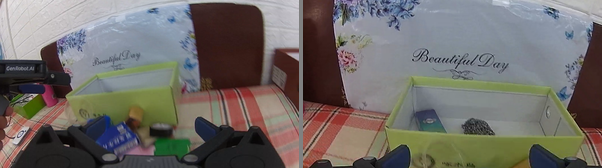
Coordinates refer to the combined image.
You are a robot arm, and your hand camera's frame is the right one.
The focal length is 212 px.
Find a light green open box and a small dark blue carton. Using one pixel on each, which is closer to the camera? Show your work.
Light green open box: at (557, 145), depth ≈ 27.1 cm
Small dark blue carton: at (430, 121), depth ≈ 39.3 cm
Comparison: 27.1 < 39.3
Closer: light green open box
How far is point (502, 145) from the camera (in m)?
0.266
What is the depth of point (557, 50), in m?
0.362
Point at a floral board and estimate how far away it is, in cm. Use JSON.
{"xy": [461, 45], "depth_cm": 35.7}
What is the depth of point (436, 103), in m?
0.417
